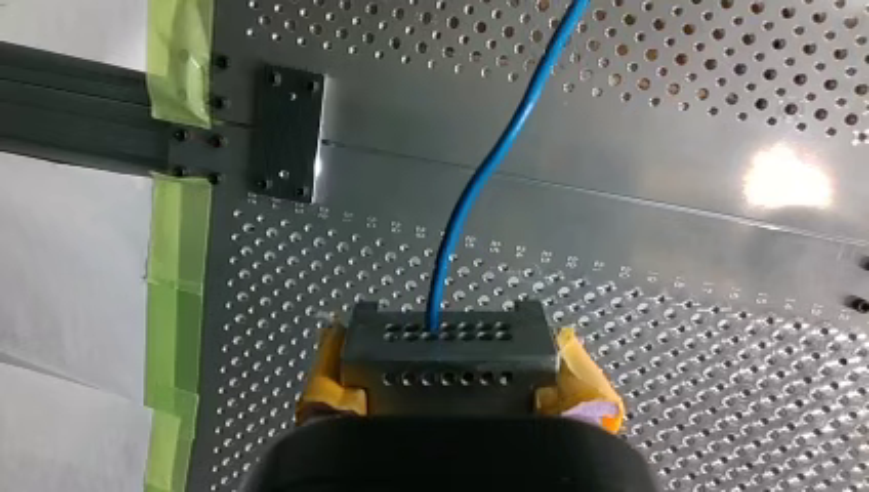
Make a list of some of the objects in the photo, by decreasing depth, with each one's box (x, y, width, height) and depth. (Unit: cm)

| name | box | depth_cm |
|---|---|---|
| green tape | [146, 176, 65, 316] | 52.5 |
| black metal bracket | [0, 43, 324, 160] | 51.1 |
| green tape | [148, 0, 65, 127] | 47.2 |

